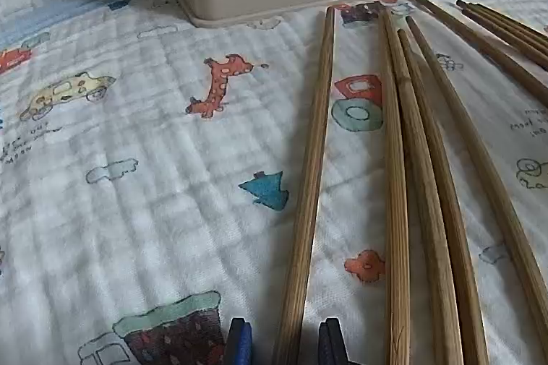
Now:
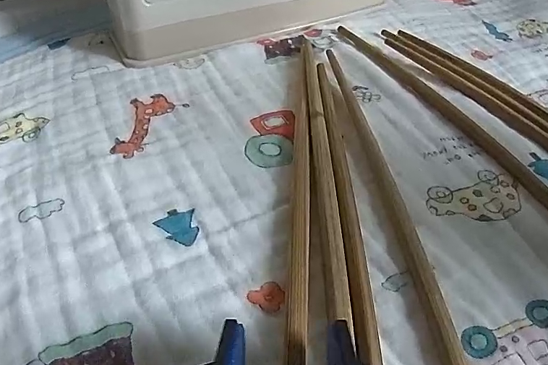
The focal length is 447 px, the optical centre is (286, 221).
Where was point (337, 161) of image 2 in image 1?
[429, 127]
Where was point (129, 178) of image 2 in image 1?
[209, 138]
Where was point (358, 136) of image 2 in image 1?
[446, 103]
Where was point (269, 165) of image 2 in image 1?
[358, 128]
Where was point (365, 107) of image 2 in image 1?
[450, 75]
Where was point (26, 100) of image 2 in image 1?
[88, 59]
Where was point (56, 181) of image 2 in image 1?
[127, 140]
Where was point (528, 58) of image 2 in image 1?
out of view
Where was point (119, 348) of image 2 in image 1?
[206, 319]
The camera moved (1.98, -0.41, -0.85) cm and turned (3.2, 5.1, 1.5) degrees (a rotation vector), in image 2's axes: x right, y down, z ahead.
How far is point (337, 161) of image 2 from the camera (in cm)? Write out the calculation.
Match in image 1: (429, 127)
Lens distortion: too large to triangulate
Estimated depth ≈ 18.9 cm
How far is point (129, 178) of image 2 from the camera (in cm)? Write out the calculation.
Match in image 1: (209, 138)
Lens distortion: too large to triangulate
Estimated depth ≈ 17.9 cm
